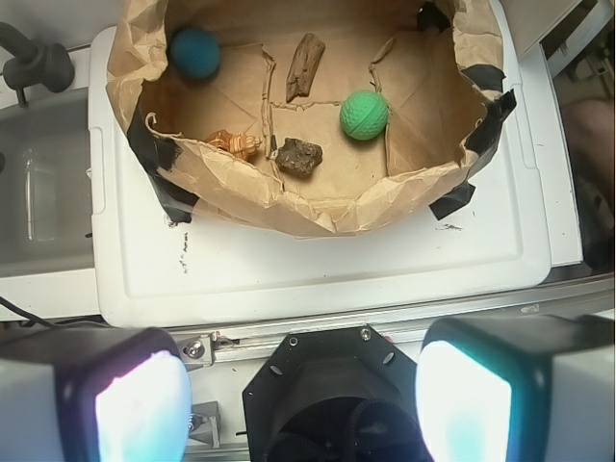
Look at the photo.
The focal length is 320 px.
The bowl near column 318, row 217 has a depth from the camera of 15 cm.
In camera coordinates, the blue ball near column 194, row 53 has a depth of 26 cm.
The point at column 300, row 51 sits 28 cm from the camera.
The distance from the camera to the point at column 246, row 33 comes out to 29 cm.
